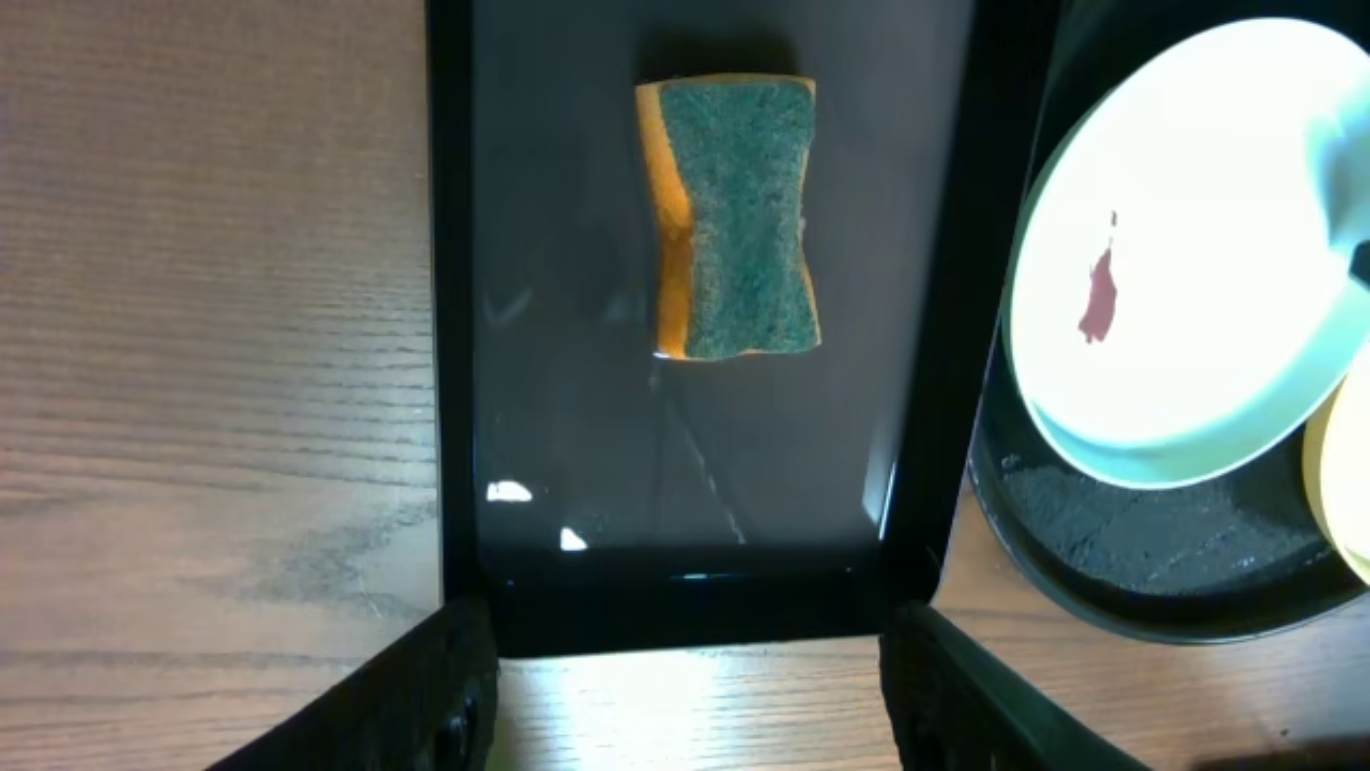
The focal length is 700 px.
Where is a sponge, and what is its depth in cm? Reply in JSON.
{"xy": [724, 125], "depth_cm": 21.4}
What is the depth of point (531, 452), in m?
0.26
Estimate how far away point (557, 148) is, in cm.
23.1
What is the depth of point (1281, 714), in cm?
40.4
